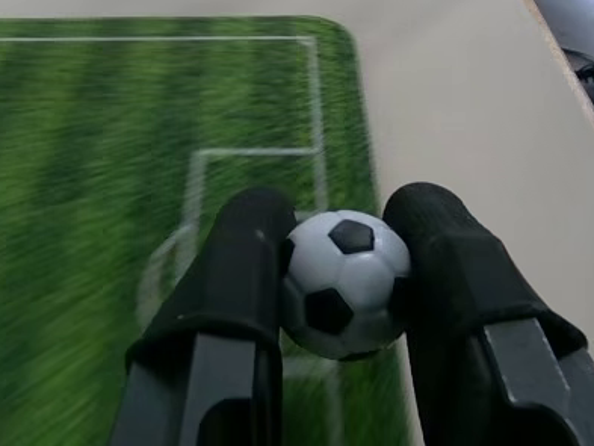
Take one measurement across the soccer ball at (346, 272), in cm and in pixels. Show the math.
True size ≈ 2.1 cm
Endpoints: (337, 358), (353, 211)
Apparent size = √((353 - 337)² + (358 - 211)²) = 148 px
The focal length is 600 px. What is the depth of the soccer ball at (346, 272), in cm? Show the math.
Distance = focal length × true size / apparent size = 600 × 2.1 / 148 = 8.5 cm
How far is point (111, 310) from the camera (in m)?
0.12
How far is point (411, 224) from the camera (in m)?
0.09
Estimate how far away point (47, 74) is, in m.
0.18
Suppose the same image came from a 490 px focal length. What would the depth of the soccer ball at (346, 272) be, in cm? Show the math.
Distance = focal length × true size / apparent size = 490 × 2.1 / 148 = 7.0 cm
